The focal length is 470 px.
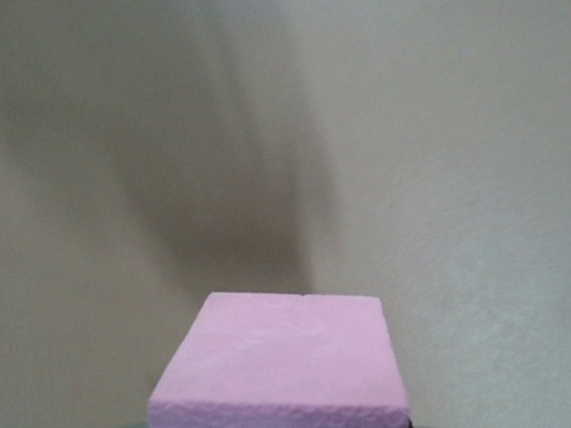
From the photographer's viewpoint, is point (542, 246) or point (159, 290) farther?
point (159, 290)

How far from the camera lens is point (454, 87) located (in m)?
0.22

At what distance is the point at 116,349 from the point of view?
261 millimetres

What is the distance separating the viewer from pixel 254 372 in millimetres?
121

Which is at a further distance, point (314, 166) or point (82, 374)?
point (82, 374)

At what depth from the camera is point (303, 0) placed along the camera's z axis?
21.8 centimetres

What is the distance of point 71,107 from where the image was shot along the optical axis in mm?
238

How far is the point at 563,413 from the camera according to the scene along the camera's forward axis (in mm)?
243

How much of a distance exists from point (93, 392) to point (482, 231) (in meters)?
0.23

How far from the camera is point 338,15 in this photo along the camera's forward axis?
21.8 cm

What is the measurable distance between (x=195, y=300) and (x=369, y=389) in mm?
153

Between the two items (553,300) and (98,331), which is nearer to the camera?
(553,300)

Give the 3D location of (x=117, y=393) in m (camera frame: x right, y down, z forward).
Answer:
(-0.094, 0.100, 0.266)

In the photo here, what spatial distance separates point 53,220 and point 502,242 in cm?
22.8

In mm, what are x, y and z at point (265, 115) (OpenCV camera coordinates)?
(-9, -47, 229)

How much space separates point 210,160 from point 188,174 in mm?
13

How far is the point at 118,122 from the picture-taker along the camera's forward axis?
23.7 cm

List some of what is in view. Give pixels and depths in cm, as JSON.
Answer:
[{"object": "pink block", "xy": [278, 385], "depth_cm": 11.5}]
